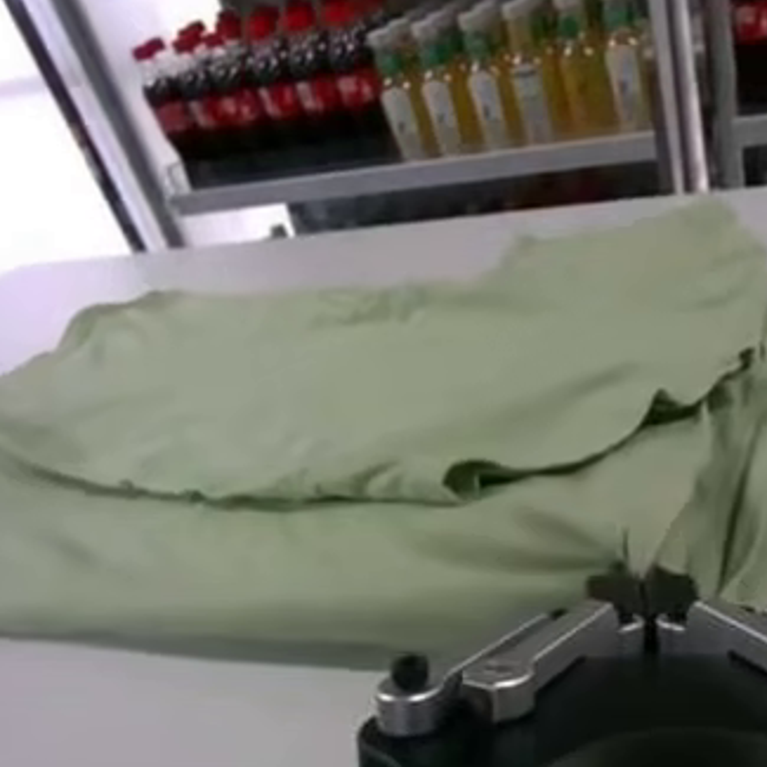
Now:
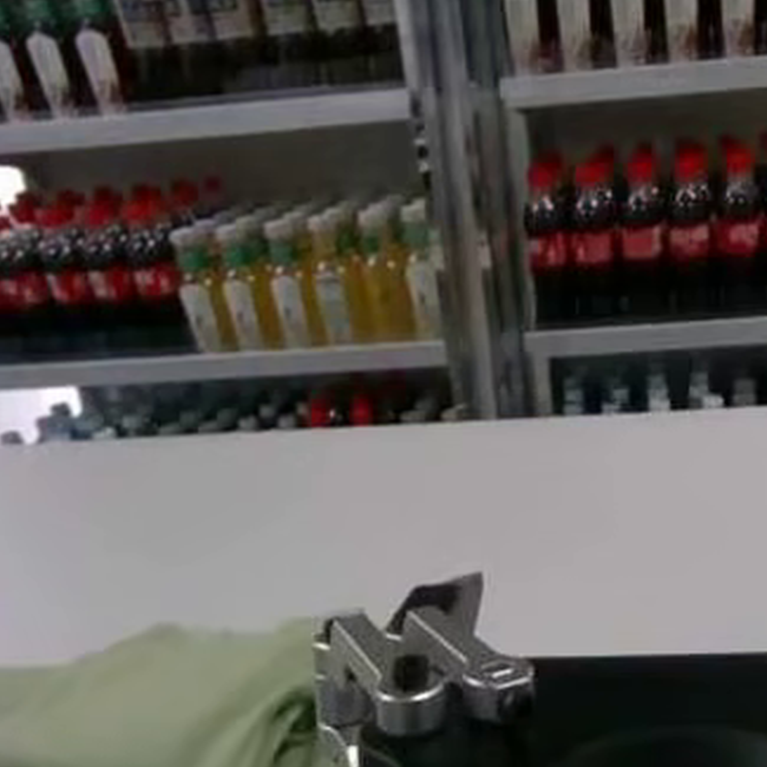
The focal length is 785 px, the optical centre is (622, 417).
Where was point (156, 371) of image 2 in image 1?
[366, 183]
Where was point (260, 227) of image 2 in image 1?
[454, 21]
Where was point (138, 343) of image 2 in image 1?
[346, 155]
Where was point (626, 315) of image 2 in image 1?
out of view
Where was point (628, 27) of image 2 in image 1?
out of view
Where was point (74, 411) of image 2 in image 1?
[290, 230]
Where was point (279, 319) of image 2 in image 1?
[478, 120]
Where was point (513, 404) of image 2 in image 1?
hidden
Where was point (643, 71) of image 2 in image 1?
out of view
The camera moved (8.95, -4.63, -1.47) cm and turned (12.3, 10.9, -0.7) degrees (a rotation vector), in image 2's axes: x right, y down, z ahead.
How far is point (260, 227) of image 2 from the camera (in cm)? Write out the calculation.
Match in image 1: (454, 21)
Lens distortion: small
With the camera's turn undone = (454, 21) rotated by (-12.3, -10.9, 0.7) degrees = (314, 196)
Disparity in x = 314 - 260 = 54 px
Pixels from centre = 314 - 622 = -308 px
Depth = (focal length * move right - pixels from centre * move ahead) / disparity = (785 * 8.95 - (-308) * (-1.47)) / 54 = (7025.75 - 452.76) / 54 = 6572.99 / 54 = 121.7 cm
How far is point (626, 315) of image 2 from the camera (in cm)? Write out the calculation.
Match in image 1: out of view, so can't triangulate
Estimated depth ~ 118.3 cm
